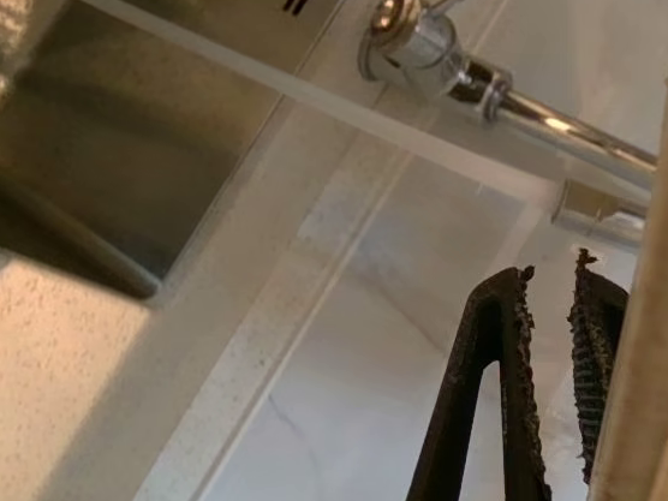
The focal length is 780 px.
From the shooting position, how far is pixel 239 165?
57.8 centimetres

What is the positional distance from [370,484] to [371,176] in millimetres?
245

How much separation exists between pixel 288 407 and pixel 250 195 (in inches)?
6.58

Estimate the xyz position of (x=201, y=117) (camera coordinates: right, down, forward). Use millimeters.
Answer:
(-92, -94, 596)

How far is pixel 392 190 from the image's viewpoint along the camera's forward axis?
637 millimetres

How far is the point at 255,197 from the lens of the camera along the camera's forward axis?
0.587m

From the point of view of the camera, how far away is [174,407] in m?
0.615

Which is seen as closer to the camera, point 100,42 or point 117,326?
point 117,326

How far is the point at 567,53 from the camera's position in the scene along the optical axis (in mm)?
614

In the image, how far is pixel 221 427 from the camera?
62.6 cm

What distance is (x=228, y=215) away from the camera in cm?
57.2

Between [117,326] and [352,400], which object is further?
[352,400]

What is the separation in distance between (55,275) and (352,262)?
9.27 inches

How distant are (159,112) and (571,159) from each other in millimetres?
305

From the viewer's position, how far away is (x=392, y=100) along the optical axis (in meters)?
0.611

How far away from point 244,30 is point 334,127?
0.093 meters

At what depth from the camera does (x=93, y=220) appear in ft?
1.959

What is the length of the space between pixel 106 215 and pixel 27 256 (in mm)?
150

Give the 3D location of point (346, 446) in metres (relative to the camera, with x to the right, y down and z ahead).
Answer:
(0.010, 0.150, 0.593)

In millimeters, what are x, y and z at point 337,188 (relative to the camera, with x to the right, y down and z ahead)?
(4, -50, 642)
